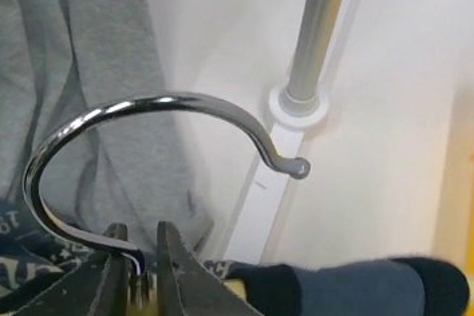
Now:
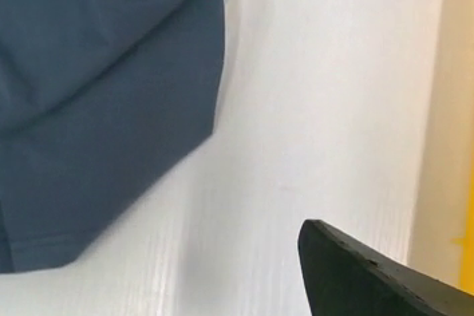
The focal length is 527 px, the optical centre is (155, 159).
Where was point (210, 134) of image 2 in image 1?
out of view
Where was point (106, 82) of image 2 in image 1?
hidden
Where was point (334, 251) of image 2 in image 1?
on the gripper
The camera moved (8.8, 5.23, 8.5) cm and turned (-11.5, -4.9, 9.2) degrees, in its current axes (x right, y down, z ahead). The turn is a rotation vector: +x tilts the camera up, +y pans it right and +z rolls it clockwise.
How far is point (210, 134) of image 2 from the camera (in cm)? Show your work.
In image 1: out of view, so can't triangulate
Depth by eye ≈ 34.8 cm
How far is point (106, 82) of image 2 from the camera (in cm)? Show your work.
In image 1: hidden, so can't triangulate
Depth by eye ≈ 32.1 cm
